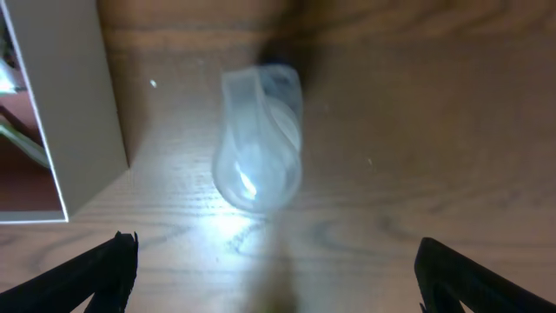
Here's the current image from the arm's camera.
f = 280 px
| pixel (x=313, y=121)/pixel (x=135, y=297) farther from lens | Pixel (x=135, y=297). |
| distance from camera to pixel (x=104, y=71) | 0.240 m. |
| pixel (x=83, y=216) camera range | 0.306 m. |
